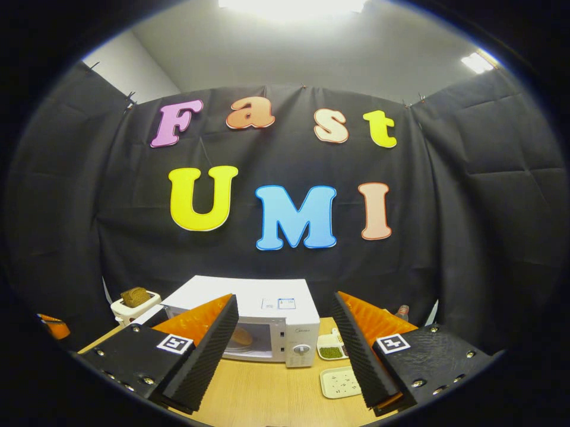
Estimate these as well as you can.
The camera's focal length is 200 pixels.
What's the distance from my viewpoint to the spot at (x=329, y=113)? No need to be exact. Reply in plain English. Answer: The spot at (x=329, y=113) sits about 849 mm away.
Compute the depth of the spot at (x=250, y=225) in camera coordinates. No need to be exact. Reply in plain English. Answer: Somewhere near 772 mm.
Is the spot at (x=219, y=201) at less than 1000 mm from the camera? Yes or no? Answer: Yes.
distance from camera to the spot at (x=240, y=79)? No need to be exact. Reply in plain English. Answer: 1486 mm, roughly.
Depth reading at the spot at (x=437, y=235)? No need to be exact. Reply in plain English. Answer: Looks like 686 mm.
